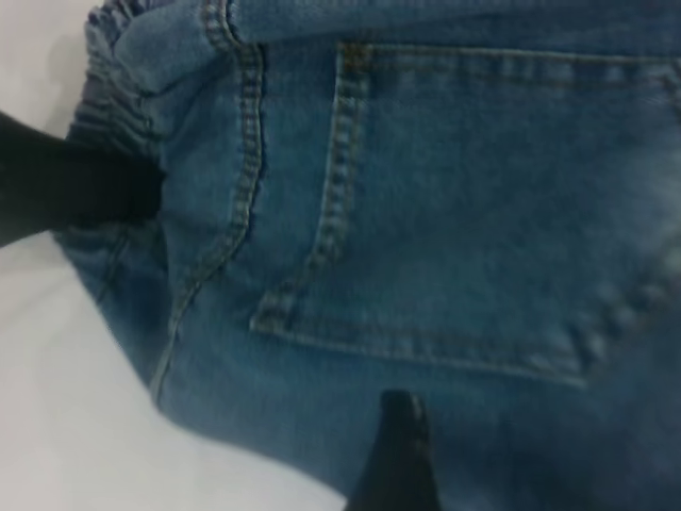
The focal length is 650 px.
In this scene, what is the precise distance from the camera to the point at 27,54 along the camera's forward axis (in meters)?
0.372

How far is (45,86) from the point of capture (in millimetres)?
363

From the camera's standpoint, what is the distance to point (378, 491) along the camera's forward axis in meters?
0.089

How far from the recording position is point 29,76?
368 millimetres
